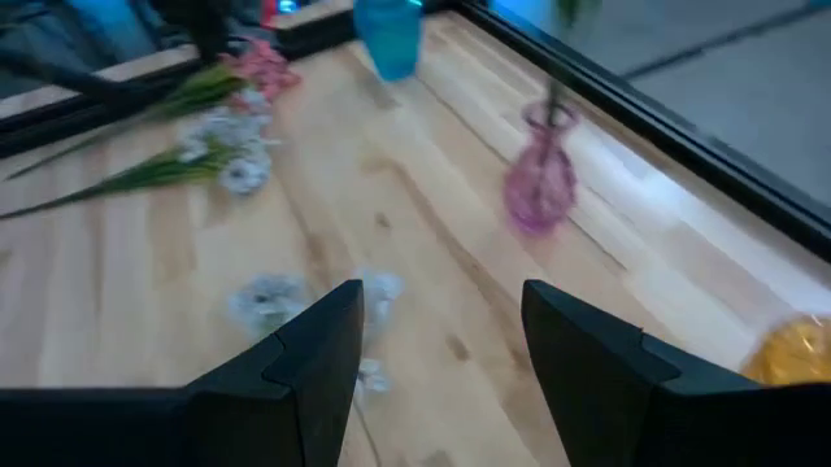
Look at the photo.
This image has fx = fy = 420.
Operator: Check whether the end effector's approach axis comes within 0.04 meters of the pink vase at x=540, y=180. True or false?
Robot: False.
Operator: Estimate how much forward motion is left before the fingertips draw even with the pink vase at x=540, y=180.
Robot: 8.6 inches.
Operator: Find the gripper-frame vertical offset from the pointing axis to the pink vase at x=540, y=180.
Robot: Down 0.9 inches.
